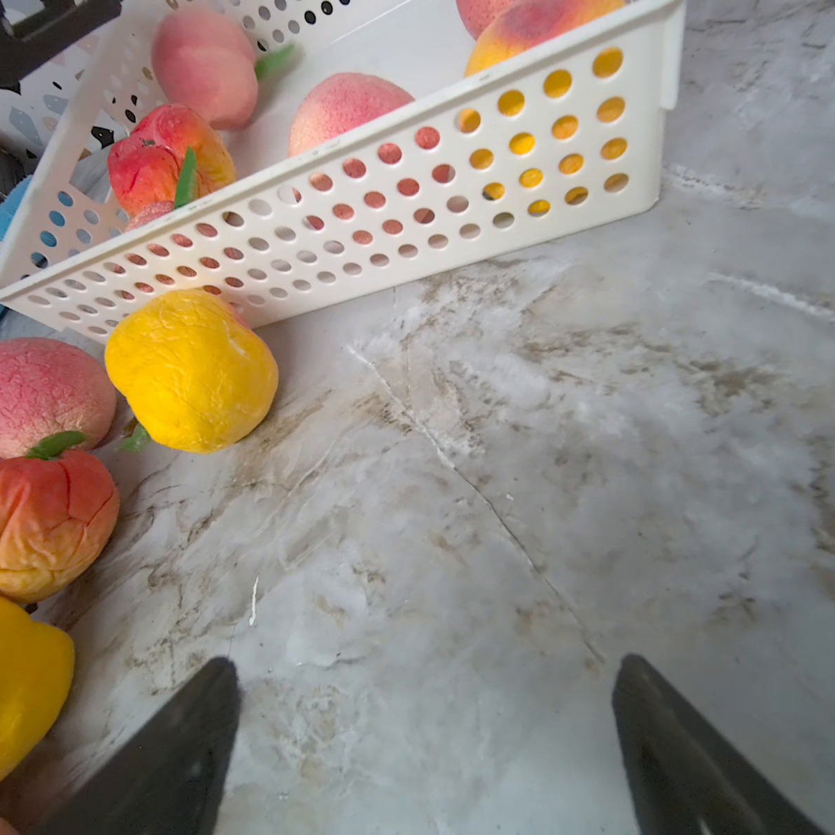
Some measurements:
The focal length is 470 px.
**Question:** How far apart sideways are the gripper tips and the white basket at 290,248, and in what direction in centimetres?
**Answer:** From here, 6.2 centimeters to the left.

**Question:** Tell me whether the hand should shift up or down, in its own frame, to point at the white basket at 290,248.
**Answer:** You'd move up.

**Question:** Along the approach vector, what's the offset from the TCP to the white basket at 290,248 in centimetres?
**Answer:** 15.5 centimeters from the fingertips.

